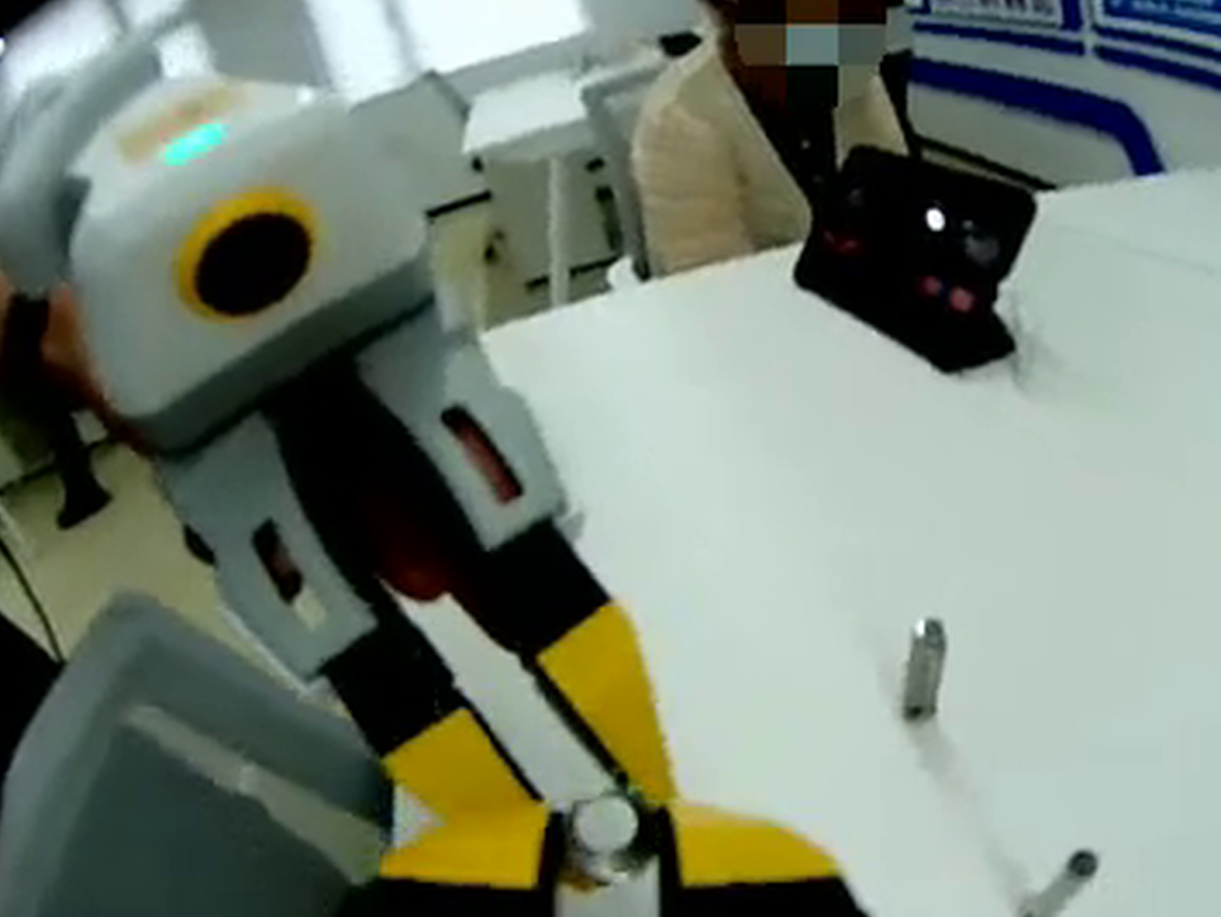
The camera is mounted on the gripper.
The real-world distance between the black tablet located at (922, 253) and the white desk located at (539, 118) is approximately 1785 mm.
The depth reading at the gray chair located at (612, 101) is 1172 mm.
